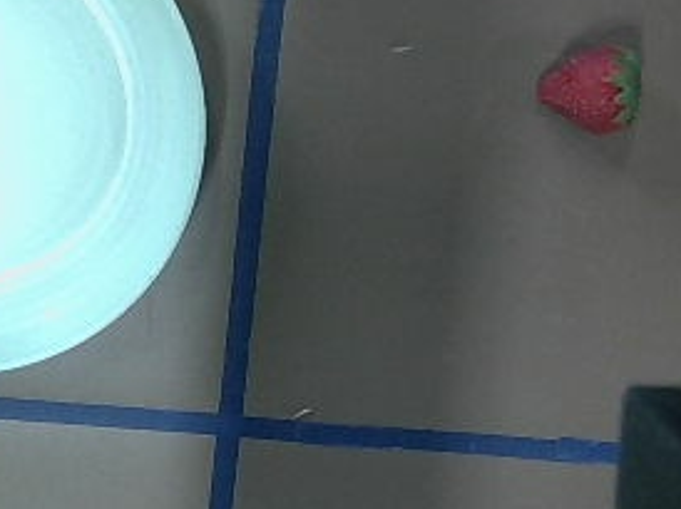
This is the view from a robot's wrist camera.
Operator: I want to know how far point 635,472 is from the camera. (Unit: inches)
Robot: 5.9 in
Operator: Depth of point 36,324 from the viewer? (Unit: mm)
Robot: 449 mm
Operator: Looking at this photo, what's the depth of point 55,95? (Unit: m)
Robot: 0.429 m
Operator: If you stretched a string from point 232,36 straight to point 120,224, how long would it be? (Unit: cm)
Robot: 8.4 cm
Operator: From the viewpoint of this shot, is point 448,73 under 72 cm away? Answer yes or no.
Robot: yes
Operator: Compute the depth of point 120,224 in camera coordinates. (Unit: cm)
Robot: 44.3 cm
